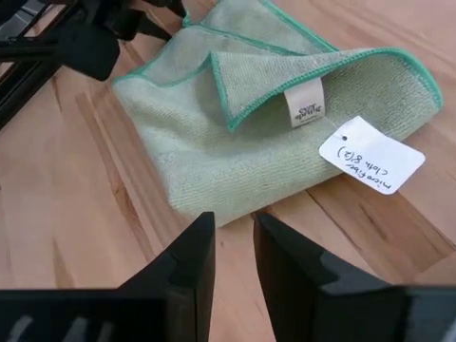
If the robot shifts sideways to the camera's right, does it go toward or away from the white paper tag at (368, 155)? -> Toward.
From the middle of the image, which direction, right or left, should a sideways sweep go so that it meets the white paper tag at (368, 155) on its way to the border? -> Right.
